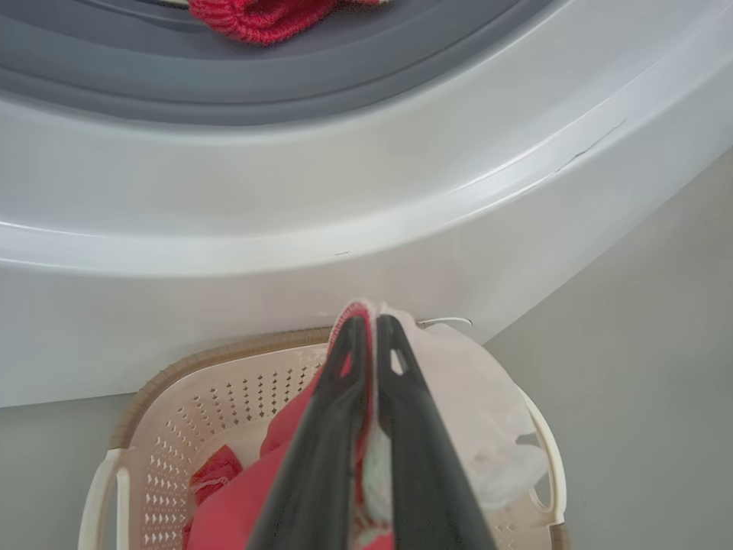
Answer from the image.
Has the spot at pixel (660, 38) got more than 7 cm of space between it and the camera?
1: Yes
2: No
1
As seen in the photo, which lies farther from the camera: the spot at pixel (179, 111) or the spot at pixel (347, 147)?
1: the spot at pixel (347, 147)
2: the spot at pixel (179, 111)
1
In the actual world, the spot at pixel (92, 72) is how far from the spot at pixel (295, 53)?
1: 3.2 cm
2: 5.0 cm
3: 7.6 cm
3
How far is the spot at pixel (92, 72) from me, looking through this camera?
1: 8.4 cm
2: 13.9 cm
2
camera to the spot at pixel (322, 212) distance pls
1: 22.2 cm
2: 10.9 cm
3: 92.8 cm
4: 45.4 cm
1
Give me the depth of the spot at pixel (295, 53).
1: 30.0 cm
2: 21.2 cm
3: 15.0 cm
4: 10.6 cm
3
Compute the depth of the spot at pixel (259, 114) in camera coordinates.
1: 11.3 cm
2: 17.0 cm
2
